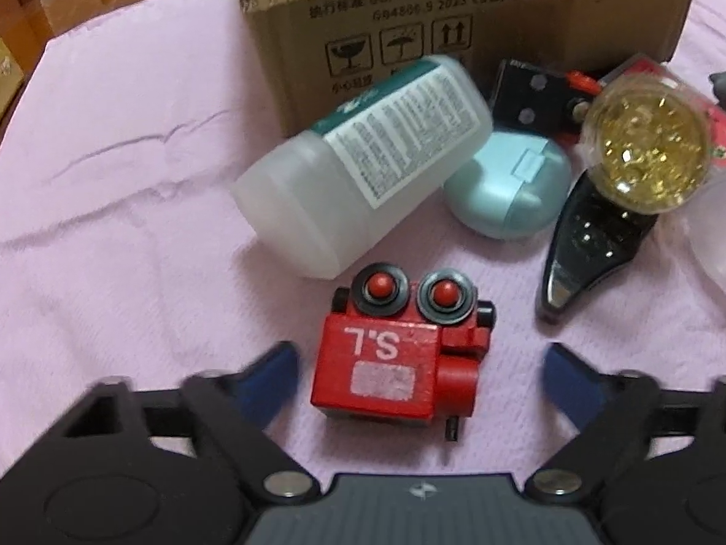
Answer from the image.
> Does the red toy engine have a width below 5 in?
Yes.
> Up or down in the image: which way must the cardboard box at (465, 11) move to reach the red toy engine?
down
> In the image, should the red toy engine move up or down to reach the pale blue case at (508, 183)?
up
